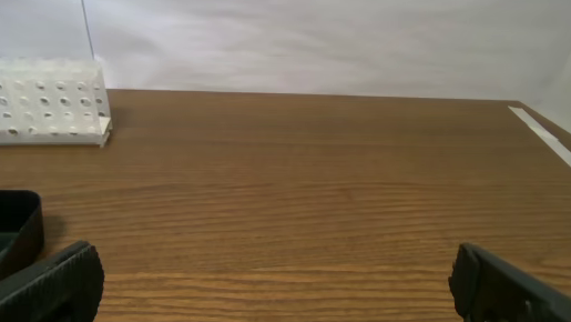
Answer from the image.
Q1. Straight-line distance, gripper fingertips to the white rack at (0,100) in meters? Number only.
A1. 0.45

